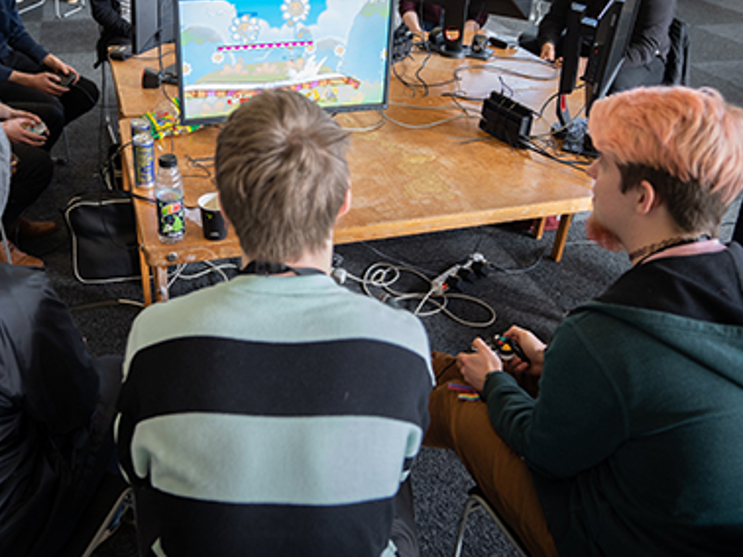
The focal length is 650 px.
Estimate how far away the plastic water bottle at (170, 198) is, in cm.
165.3
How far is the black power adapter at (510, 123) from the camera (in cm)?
213.9
